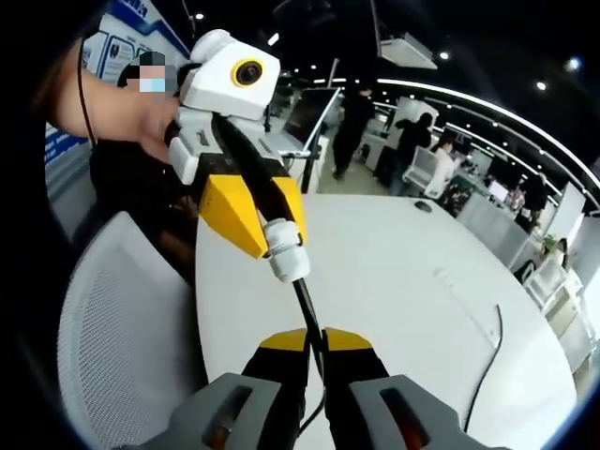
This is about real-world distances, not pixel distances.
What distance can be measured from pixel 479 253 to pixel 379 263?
2.065ft

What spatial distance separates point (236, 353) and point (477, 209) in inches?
48.10

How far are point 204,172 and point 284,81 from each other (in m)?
5.490

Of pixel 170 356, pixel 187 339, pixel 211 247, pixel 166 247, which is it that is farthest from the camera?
pixel 166 247

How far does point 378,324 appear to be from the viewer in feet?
1.052

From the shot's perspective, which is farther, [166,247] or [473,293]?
[166,247]

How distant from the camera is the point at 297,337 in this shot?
0.091 meters

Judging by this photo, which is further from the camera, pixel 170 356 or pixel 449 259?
pixel 449 259

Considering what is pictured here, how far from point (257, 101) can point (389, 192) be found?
329.8 centimetres

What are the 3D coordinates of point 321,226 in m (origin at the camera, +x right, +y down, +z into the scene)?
(0.033, -0.020, 0.545)

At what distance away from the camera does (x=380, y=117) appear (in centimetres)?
470.4

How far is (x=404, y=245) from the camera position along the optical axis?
0.561 metres

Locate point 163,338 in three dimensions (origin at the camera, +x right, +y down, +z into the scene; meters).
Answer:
(-0.222, 0.161, 0.210)

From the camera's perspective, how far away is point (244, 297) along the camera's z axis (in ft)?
1.042

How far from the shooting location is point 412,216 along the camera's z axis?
2.490 ft

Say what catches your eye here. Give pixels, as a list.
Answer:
- cable gland (286, 251)

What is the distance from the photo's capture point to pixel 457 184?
6.816ft

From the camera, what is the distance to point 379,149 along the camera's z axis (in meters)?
3.578
